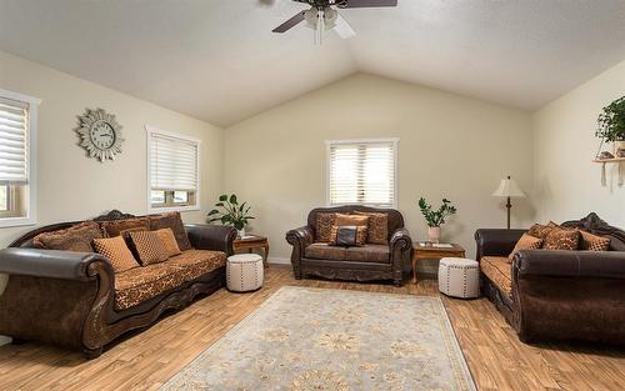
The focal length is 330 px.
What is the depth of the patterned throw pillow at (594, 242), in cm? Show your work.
Endpoints: (579, 232), (610, 241)
Real size: about 28.3 cm
Size in the image = sqrt((610 - 579)^2 + (241 - 232)^2) = 32 px
Depth = focal length * real size / size in the image = 330 * 28.3 / 32 = 291.8 cm
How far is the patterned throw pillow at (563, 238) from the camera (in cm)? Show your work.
Endpoints: (544, 238), (579, 240)
Real size: about 33.1 cm
Size in the image = sqrt((579 - 544)^2 + (240 - 238)^2) = 35 px
Depth = focal length * real size / size in the image = 330 * 33.1 / 35 = 312.1 cm
